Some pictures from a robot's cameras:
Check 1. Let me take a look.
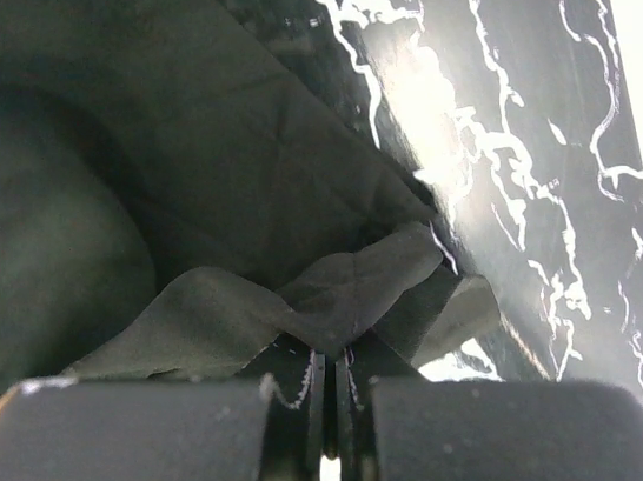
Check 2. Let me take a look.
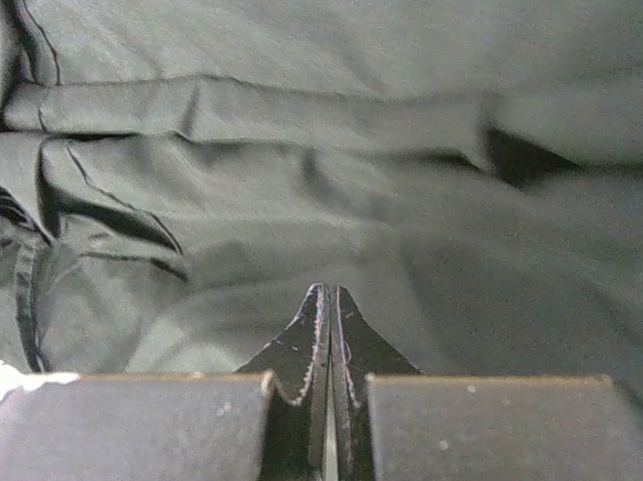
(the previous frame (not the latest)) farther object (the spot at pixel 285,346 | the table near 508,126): The table near 508,126
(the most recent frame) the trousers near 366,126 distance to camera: 17.3 centimetres
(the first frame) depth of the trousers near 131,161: 18.3 centimetres
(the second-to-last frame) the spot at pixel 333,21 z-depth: 18.1 centimetres
